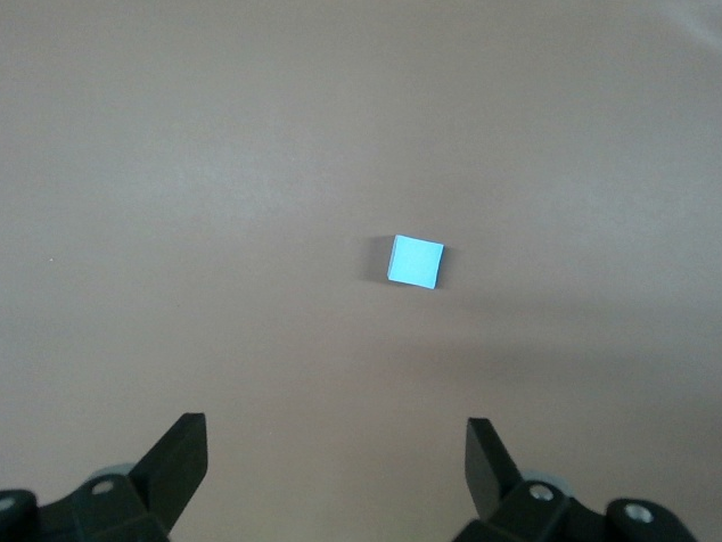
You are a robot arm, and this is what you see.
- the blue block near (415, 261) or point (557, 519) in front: point (557, 519)
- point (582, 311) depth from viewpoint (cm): 64
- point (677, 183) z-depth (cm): 62
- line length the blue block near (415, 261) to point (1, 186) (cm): 61
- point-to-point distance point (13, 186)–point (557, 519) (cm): 80
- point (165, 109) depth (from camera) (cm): 63
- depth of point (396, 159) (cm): 63
